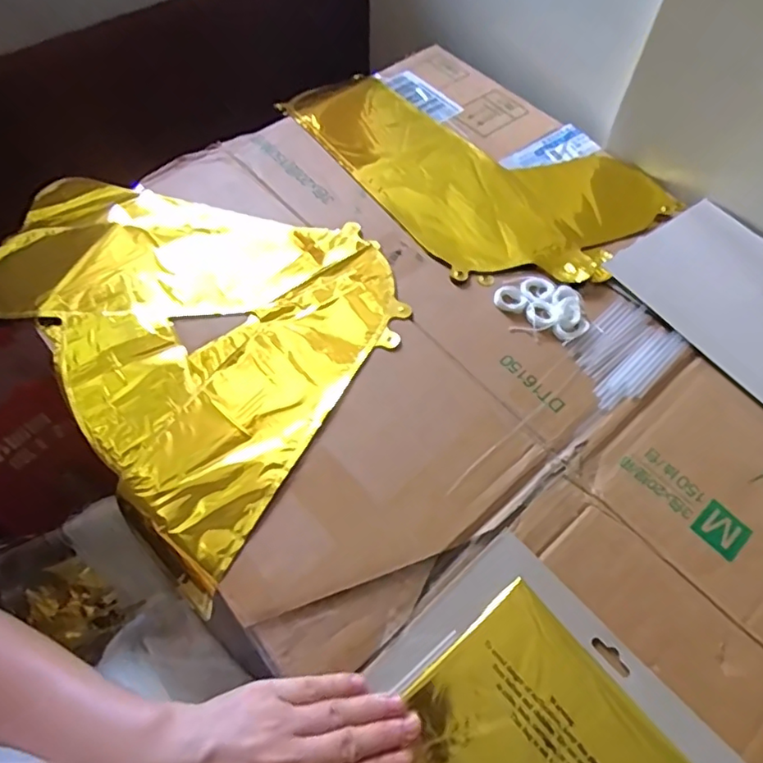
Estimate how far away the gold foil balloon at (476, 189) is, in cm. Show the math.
Edges: (279, 106), (648, 228)
Actual span ≈ 40.9 cm
Span in the image = sqrt((648 - 279)^2 + (228 - 106)^2) = 389 px
Focal length ≈ 570 px
Distance from the camera = focal length * actual span / span in the image = 570 * 40.9 / 389 = 59.9 cm
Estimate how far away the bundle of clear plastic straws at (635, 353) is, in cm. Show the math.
Edges: (675, 331), (599, 408)
Actual span ≈ 9.1 cm
Span in the image = sqrt((675 - 599)^2 + (408 - 331)^2) = 108 px
Distance from the camera = focal length * actual span / span in the image = 570 * 9.1 / 108 = 48.0 cm
